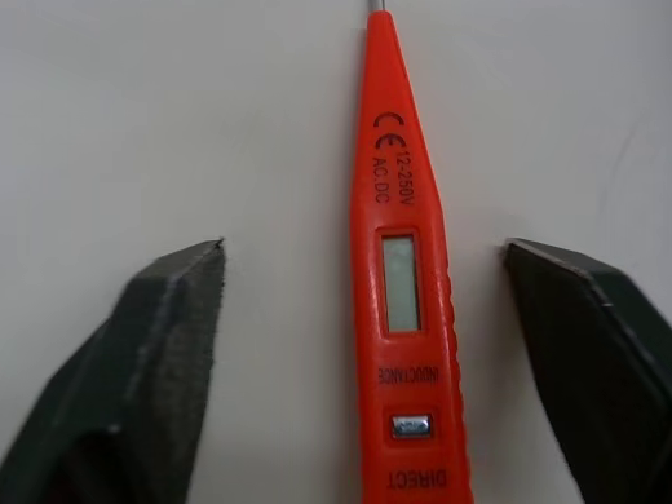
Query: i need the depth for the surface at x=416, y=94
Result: 10.7 centimeters
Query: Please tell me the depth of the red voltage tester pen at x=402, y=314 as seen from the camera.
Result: 9.1 centimeters
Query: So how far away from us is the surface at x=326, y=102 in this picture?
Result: 10.9 centimeters
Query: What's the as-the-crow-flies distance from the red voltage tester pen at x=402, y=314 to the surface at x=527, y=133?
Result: 4.8 centimeters
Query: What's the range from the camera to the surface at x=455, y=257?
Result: 9.9 centimeters
